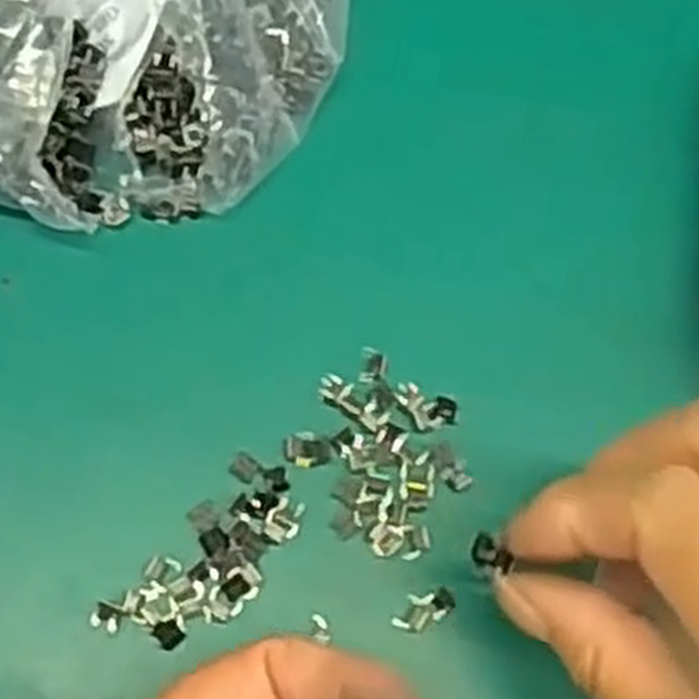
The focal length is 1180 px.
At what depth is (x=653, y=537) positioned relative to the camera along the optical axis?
23.1 cm

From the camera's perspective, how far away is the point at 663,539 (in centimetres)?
23.0

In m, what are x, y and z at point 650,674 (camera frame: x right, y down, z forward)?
(0.060, 0.065, 0.244)

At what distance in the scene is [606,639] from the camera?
0.25 m

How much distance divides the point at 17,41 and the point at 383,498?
0.509ft

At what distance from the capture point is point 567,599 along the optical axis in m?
0.26

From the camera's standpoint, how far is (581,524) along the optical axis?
24.6cm

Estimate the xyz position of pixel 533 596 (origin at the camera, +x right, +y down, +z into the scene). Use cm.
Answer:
(3.9, 5.3, 25.7)

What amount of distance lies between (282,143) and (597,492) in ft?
0.48

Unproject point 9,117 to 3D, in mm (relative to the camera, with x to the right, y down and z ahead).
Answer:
(-90, -61, 304)

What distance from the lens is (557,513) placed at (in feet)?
0.82

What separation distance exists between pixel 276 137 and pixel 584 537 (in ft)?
0.50

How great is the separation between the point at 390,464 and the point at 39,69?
5.48 inches

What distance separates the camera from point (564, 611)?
0.25 m

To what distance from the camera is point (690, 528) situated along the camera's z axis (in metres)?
0.23

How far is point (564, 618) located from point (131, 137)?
0.560 feet

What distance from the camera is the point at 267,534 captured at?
0.984 ft

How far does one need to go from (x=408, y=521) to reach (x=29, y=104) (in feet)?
0.48
